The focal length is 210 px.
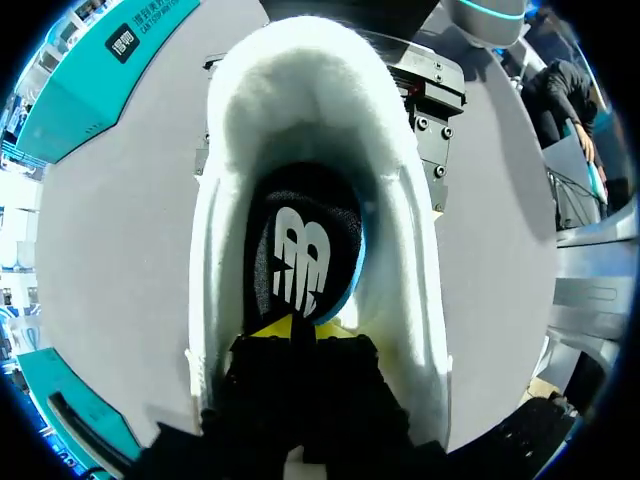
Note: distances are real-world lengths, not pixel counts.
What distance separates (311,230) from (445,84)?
0.092 metres

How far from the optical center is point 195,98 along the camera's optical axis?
152 mm

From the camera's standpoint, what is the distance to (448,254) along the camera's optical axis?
0.467 feet

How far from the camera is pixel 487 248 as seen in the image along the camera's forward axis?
0.143 m

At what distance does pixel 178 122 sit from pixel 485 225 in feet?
0.989

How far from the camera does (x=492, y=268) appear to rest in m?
0.141

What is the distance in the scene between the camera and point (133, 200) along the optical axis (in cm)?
14.4

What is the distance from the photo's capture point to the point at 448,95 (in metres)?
0.064

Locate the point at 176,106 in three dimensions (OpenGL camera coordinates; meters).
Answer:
(-0.140, 0.136, -0.151)

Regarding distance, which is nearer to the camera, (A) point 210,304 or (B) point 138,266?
(A) point 210,304

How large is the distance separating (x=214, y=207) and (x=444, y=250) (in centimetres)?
15.7

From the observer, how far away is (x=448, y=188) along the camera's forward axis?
0.146 meters

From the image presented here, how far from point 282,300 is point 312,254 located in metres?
0.026

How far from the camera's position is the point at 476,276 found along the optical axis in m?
0.141

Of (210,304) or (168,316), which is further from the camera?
(168,316)

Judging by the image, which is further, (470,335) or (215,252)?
(470,335)

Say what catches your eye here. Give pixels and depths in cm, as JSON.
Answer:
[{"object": "black insole", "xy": [301, 249], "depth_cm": 9.5}]

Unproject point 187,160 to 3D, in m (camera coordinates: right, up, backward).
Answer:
(-0.106, 0.066, -0.147)
